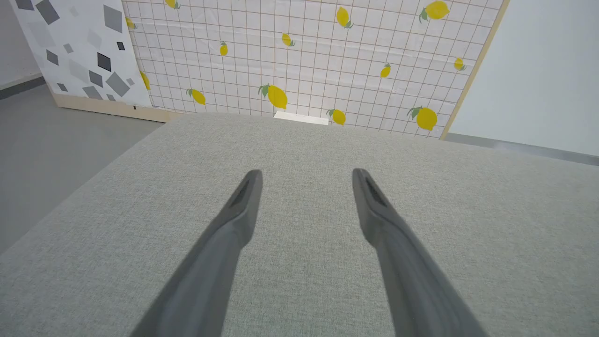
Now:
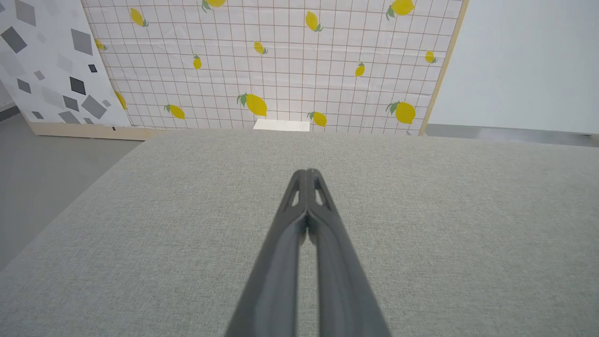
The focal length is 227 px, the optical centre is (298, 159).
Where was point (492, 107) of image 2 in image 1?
[515, 122]
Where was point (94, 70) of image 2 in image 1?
[122, 48]
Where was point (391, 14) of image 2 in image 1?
[424, 17]
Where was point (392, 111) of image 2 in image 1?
[413, 116]
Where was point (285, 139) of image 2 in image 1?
[313, 131]
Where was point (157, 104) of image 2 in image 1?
[180, 87]
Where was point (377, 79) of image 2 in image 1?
[402, 82]
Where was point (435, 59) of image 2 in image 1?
[464, 66]
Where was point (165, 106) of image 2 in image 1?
[188, 90]
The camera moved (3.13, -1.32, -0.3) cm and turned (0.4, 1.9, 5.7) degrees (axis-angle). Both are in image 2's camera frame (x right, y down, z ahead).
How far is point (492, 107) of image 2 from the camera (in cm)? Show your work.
Match in image 1: (515, 122)
Lens distortion: too large to triangulate
Depth by eye ≈ 104.0 cm
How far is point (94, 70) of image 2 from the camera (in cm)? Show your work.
Match in image 1: (122, 48)
Lens distortion: too large to triangulate
Depth by eye ≈ 86.0 cm
